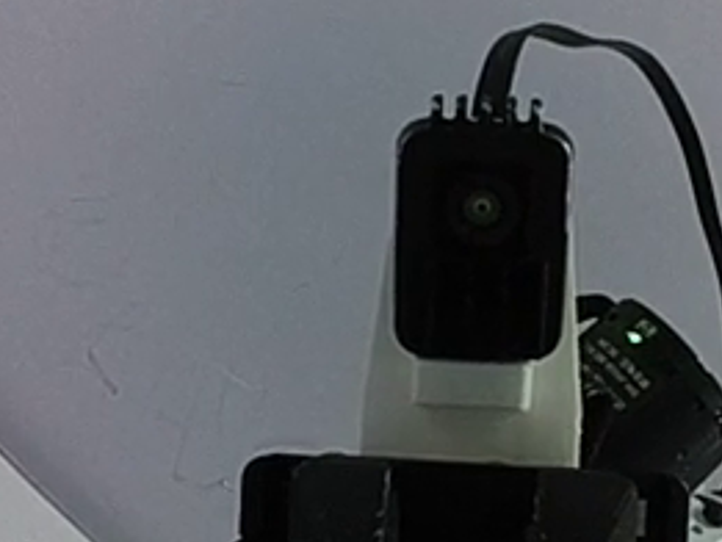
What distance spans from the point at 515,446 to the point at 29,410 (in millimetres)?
695

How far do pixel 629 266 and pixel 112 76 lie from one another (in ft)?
1.500

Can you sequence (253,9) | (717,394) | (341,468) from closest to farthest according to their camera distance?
(341,468) → (717,394) → (253,9)

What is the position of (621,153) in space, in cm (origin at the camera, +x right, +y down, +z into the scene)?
(19.5, -8.9, 68.7)

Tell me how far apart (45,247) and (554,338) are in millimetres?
686

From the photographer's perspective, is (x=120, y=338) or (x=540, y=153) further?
(x=120, y=338)

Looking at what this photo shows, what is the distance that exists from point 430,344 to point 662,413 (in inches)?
4.12

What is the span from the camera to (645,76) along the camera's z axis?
2.234 feet

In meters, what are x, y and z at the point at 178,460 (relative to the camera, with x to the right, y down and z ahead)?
(-0.156, 0.158, 0.776)

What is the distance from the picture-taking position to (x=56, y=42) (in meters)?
0.794

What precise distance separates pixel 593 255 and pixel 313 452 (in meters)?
0.271

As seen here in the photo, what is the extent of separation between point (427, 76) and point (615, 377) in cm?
48.7

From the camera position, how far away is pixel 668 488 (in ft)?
0.662

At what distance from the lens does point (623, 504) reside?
171 mm

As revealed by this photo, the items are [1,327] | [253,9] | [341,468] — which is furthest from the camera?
[1,327]

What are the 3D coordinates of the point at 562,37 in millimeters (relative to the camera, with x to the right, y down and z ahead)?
(152, -180, 696)

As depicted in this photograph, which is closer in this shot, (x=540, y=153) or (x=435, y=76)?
(x=540, y=153)

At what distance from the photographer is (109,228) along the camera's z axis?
786 millimetres

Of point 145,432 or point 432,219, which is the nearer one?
point 432,219

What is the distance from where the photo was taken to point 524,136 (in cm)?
18.5

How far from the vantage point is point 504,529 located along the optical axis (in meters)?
0.183

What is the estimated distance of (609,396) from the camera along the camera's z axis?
269 millimetres

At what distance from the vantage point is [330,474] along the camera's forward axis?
0.595 feet
